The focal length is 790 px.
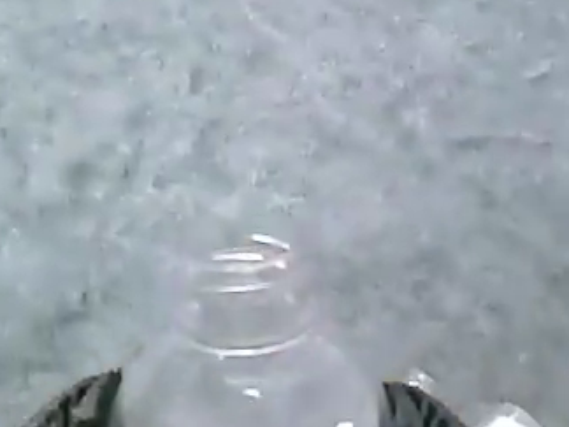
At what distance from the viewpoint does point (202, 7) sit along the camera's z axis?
0.313m

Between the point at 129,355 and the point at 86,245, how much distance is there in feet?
0.132

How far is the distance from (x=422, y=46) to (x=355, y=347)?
0.423 ft

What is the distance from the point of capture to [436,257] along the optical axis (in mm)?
281

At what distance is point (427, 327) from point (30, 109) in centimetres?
15.6

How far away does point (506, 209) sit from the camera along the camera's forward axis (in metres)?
0.295

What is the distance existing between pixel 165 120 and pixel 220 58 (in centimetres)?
3.5

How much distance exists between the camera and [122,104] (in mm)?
286

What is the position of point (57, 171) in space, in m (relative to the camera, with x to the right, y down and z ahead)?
(-0.077, -0.014, 0.269)

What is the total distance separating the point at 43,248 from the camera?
257mm

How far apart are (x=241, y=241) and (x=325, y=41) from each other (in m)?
0.094

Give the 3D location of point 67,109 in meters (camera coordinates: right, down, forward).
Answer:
(-0.076, -0.036, 0.281)

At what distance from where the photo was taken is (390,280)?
0.898ft

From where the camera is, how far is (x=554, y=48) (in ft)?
1.100

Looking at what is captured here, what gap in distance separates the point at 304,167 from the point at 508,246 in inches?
3.13

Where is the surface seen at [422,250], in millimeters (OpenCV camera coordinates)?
(49, 13, 281)

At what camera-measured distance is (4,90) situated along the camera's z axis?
28.0 cm

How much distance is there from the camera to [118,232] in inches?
10.35
